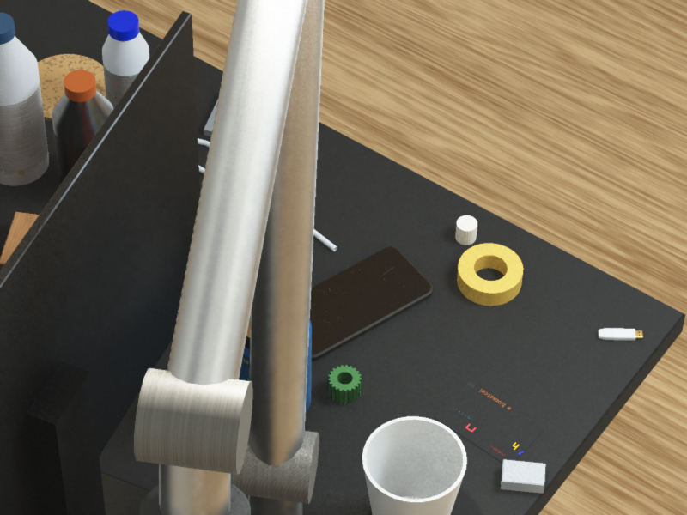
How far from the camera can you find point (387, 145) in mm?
3382

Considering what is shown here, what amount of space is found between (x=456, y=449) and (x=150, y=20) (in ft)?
5.802

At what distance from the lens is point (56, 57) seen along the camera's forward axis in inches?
91.87

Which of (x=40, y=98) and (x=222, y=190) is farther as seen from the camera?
(x=40, y=98)

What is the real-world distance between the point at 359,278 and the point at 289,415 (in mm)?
405

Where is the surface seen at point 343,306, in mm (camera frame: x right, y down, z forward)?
(0, 46, 2119)

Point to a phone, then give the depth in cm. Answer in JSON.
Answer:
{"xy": [363, 299], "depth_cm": 212.5}

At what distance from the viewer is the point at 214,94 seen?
7.571 feet

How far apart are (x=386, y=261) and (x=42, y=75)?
431 millimetres

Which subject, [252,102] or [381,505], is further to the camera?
[381,505]

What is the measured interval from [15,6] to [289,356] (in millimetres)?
815

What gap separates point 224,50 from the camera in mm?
3508

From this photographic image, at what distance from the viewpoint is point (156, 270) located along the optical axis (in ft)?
6.157

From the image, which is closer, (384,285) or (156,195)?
(156,195)

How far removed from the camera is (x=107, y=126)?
1.677m

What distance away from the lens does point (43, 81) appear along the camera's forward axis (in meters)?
2.310

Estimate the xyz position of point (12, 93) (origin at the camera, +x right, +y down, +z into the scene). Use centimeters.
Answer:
(-31.2, -15.5, 212.5)

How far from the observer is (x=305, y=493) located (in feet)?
5.876

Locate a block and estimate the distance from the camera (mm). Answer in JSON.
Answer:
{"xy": [523, 476], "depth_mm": 1990}
